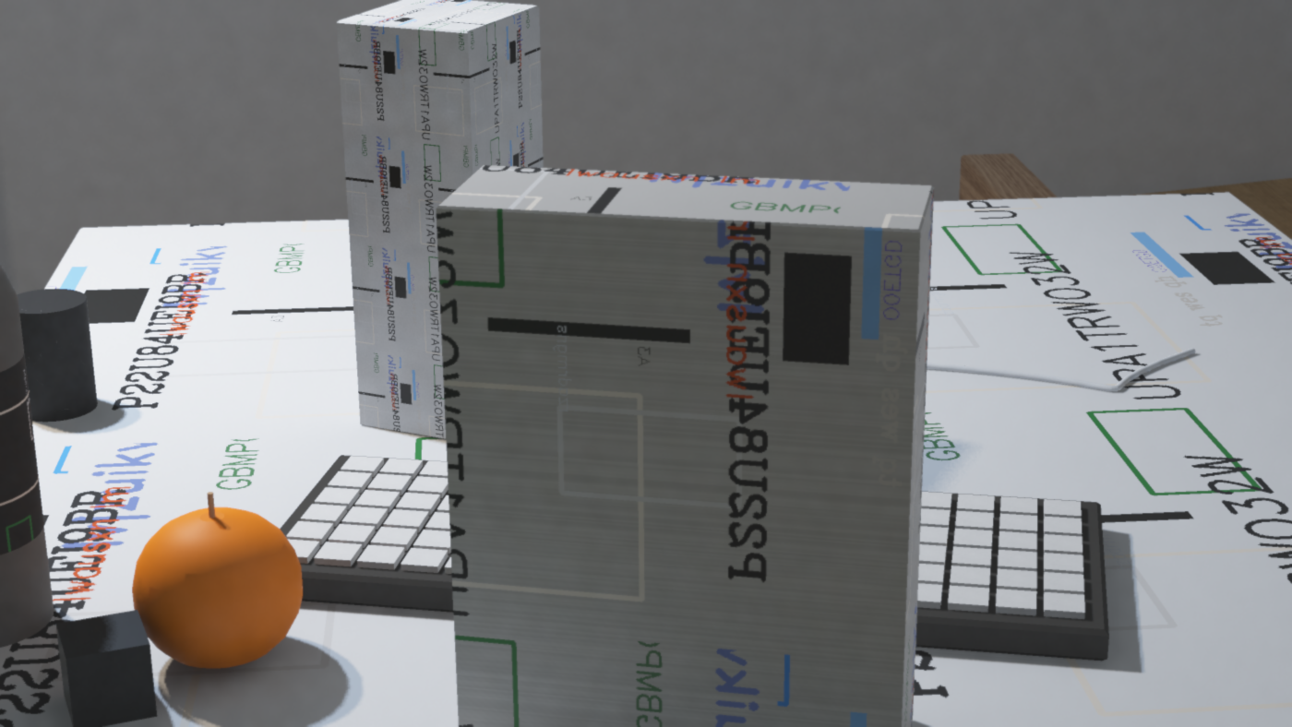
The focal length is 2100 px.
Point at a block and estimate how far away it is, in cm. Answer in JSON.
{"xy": [106, 670], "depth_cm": 78.2}
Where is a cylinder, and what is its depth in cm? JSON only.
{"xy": [57, 353], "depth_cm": 107.4}
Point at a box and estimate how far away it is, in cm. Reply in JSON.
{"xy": [407, 158], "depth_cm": 101.3}
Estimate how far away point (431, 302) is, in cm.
103.4
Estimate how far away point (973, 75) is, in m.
4.631
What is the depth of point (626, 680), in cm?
74.5
